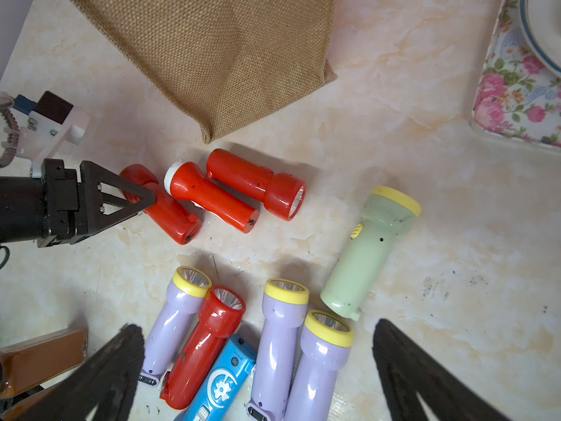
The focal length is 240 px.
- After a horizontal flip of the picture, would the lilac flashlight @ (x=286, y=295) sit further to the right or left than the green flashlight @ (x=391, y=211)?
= right
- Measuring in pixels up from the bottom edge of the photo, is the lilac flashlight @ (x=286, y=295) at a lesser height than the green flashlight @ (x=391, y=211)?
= yes
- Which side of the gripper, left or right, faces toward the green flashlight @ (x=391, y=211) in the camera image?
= right
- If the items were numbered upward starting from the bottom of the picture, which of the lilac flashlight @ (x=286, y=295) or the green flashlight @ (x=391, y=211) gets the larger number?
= the green flashlight
